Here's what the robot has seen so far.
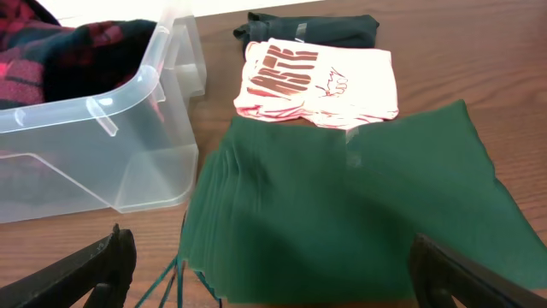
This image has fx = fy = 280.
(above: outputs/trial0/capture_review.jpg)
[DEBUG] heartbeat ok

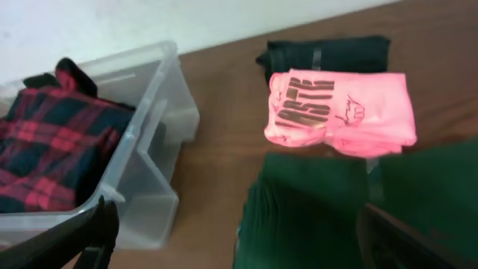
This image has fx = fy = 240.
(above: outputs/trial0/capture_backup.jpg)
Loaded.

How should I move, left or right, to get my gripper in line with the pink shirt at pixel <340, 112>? right
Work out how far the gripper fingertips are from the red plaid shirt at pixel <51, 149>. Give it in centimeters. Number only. 30.4
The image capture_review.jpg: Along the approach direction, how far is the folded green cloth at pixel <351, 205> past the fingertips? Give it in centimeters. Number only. 10.5
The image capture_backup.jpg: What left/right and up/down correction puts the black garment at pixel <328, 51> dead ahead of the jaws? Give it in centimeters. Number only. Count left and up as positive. (-14.7, +2.9)
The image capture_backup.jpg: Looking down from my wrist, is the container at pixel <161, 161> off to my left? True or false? True.
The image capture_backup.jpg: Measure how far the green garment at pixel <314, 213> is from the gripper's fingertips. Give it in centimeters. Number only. 16.4
